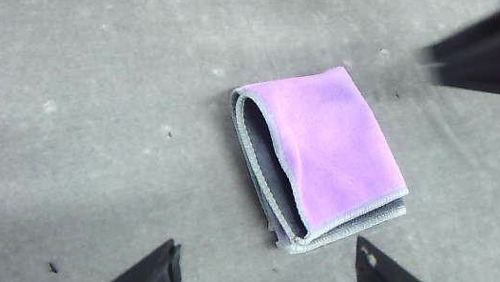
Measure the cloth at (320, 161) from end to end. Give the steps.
True size ≈ 13.2 cm
Endpoints: (292, 78), (347, 236)
Size in the image = √((347 - 292)² + (236 - 78)²) = 167 px
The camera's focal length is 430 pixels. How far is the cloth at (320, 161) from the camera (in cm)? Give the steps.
Distance from the camera = focal length × true size / size in the image = 430 × 13.2 / 167 = 34.0 cm
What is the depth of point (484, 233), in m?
0.378
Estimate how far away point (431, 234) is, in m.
0.359
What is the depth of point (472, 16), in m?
0.500
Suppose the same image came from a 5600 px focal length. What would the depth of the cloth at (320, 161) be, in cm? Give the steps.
Distance from the camera = focal length × true size / size in the image = 5600 × 13.2 / 167 = 442.6 cm
